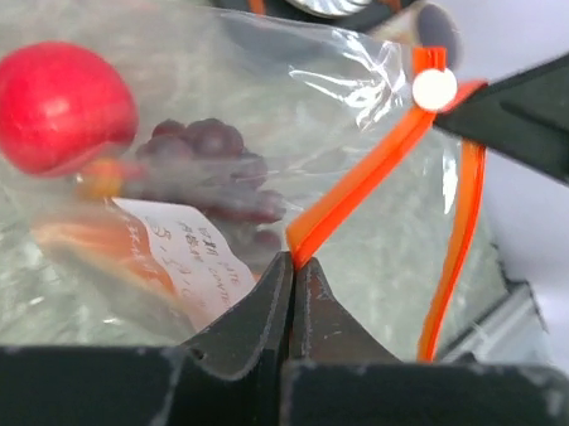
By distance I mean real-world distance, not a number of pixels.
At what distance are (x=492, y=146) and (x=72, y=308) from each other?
0.337 meters

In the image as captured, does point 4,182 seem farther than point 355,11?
No

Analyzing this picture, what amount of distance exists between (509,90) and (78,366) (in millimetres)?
245

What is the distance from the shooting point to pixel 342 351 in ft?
0.257

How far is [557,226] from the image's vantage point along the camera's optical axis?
707 millimetres

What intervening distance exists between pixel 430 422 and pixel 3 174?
0.428m

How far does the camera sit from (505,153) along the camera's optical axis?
241 millimetres

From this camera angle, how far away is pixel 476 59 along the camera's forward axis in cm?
71.4

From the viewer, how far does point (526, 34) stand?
0.647 m

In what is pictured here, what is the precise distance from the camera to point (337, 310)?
0.098 metres

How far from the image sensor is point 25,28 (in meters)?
0.415

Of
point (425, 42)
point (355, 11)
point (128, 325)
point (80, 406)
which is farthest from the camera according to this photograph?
point (355, 11)

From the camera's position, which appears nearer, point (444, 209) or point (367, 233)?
point (367, 233)

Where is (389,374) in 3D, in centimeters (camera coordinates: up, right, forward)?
(-1.1, 0.7, 3.3)

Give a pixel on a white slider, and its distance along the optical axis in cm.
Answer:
(433, 87), 24.1 cm

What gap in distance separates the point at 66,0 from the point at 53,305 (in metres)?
0.258

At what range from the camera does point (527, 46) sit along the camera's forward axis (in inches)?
25.59

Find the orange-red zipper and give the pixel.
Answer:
[360, 182]

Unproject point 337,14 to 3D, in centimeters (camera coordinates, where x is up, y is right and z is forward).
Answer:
(24.4, 6.5, 59.9)

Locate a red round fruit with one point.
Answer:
[56, 107]
